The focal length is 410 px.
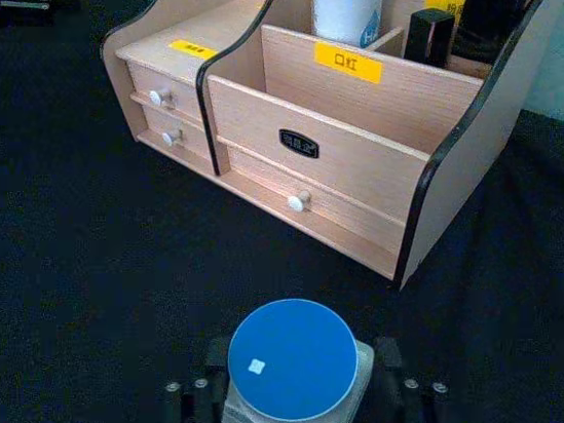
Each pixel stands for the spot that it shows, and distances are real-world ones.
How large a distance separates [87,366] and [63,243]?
0.106 m

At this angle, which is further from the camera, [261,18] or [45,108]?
[45,108]

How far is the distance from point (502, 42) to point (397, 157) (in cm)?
8.8

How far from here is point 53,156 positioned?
0.372 metres

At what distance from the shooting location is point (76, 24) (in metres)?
0.616

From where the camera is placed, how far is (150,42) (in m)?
0.334

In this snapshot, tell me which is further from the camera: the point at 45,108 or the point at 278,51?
the point at 45,108

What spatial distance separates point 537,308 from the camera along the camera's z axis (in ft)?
0.755

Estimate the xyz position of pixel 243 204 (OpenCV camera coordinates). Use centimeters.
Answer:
(-2.9, -0.5, 31.1)

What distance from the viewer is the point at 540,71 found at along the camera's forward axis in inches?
14.61

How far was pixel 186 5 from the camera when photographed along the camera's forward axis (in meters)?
0.361

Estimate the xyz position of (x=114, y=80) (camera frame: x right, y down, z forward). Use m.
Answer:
(-0.138, -0.108, 0.337)

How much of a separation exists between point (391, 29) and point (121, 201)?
0.241 metres

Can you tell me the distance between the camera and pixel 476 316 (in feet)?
0.753

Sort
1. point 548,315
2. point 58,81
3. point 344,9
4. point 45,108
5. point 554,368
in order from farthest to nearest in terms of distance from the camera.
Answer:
1. point 58,81
2. point 45,108
3. point 344,9
4. point 548,315
5. point 554,368

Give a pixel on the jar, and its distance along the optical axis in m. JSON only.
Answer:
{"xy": [293, 361], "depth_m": 0.149}

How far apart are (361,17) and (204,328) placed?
0.214 meters

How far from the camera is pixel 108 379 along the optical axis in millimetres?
218
